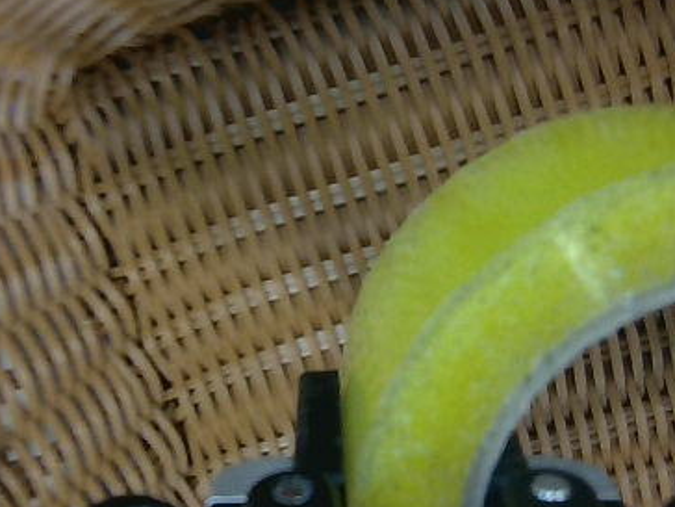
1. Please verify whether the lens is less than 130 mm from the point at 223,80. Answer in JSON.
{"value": false}
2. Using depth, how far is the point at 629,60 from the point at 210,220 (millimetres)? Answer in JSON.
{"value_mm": 110}
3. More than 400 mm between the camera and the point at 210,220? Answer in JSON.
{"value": false}
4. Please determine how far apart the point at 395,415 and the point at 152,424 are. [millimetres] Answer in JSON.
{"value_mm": 132}
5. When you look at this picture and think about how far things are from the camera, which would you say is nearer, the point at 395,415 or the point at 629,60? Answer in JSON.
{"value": "point at 395,415"}
